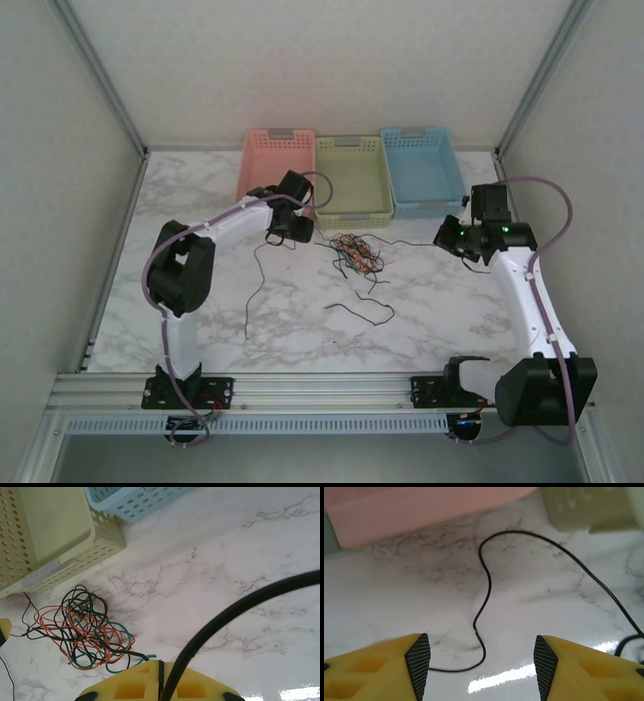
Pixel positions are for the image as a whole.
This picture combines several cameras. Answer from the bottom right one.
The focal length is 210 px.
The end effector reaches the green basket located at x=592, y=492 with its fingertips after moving 0.04 meters to the right, 0.06 meters up and 0.01 meters forward.
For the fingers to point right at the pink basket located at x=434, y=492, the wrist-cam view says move up.
